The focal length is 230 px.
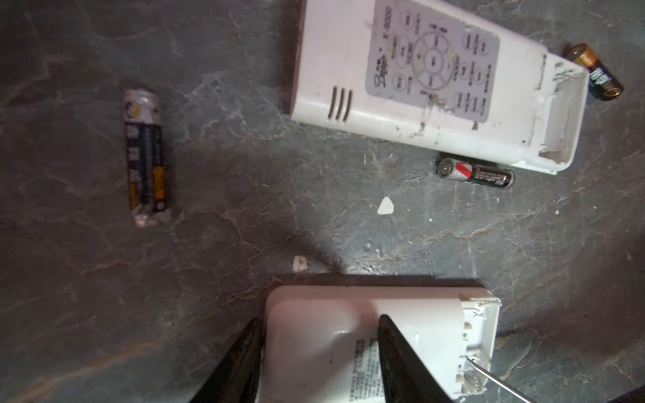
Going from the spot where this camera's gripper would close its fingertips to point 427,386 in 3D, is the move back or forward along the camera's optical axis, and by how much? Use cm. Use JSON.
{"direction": "back", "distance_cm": 3.3}

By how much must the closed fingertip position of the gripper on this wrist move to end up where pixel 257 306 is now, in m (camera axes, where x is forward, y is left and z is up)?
(0.005, 0.026, 0.008)

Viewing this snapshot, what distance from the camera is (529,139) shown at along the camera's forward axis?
109 mm

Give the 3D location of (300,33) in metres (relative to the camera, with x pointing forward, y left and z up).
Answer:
(0.079, 0.007, 0.055)

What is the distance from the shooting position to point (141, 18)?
0.077 meters

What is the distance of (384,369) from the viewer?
83mm

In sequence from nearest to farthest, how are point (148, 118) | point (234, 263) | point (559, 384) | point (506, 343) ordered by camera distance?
point (148, 118), point (234, 263), point (506, 343), point (559, 384)

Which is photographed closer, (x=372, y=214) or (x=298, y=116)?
(x=298, y=116)

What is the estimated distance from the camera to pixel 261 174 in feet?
0.307

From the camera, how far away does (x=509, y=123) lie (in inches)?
4.11

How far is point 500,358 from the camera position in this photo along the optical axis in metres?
0.146

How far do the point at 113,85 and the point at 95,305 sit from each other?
0.074 meters

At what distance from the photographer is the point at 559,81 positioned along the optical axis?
11.7cm

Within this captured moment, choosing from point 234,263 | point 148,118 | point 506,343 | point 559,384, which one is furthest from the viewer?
point 559,384

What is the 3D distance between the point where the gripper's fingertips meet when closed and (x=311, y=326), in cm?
0.7

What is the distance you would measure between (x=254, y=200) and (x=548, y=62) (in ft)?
0.502

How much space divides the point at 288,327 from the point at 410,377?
1.76 inches

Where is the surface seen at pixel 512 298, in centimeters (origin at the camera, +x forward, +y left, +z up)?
(14.3, -12.2, -5.8)

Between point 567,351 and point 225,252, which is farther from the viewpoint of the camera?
point 567,351

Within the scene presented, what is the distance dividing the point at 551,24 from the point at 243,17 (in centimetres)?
16.8

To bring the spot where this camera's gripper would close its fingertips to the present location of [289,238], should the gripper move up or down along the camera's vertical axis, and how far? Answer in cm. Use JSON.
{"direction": "up", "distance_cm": 3.5}

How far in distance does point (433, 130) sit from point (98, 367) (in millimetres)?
156

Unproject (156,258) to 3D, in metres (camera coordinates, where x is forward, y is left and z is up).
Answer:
(0.086, 0.062, -0.021)

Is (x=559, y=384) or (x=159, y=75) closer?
(x=159, y=75)

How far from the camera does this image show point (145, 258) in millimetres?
85

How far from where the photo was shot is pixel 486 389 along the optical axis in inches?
5.14

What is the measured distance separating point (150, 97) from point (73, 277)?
6.5 centimetres
